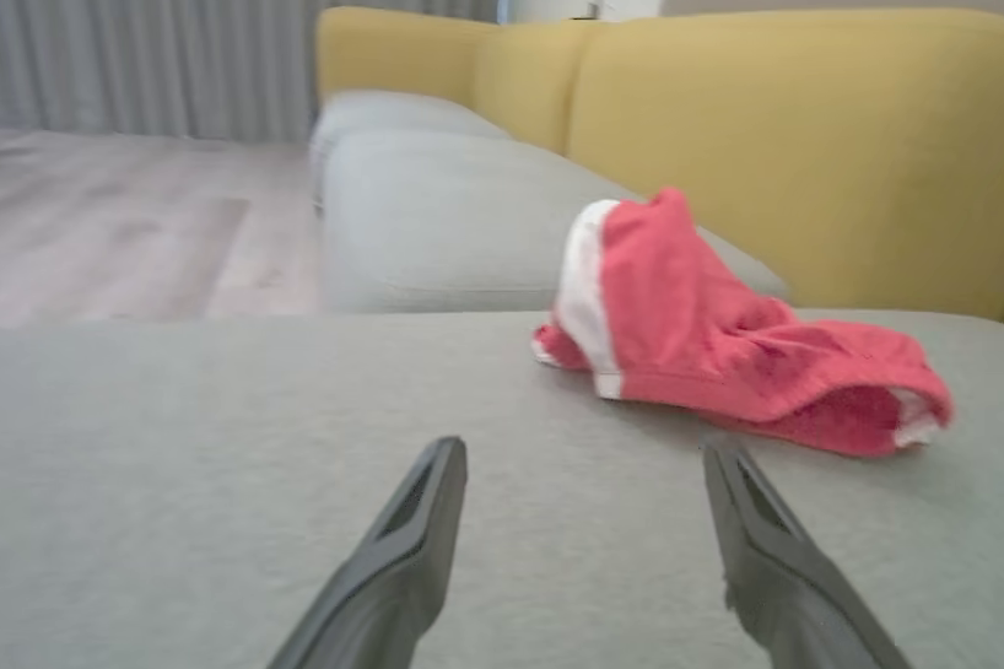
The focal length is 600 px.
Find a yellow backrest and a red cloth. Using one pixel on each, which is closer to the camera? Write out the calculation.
Yellow backrest: pixel (861, 133), depth ≈ 74.3 cm
Red cloth: pixel (681, 341), depth ≈ 28.4 cm
Depths: 28.4 < 74.3
Answer: red cloth
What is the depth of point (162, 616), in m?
0.184
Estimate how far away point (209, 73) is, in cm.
292.9
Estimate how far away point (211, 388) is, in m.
0.300
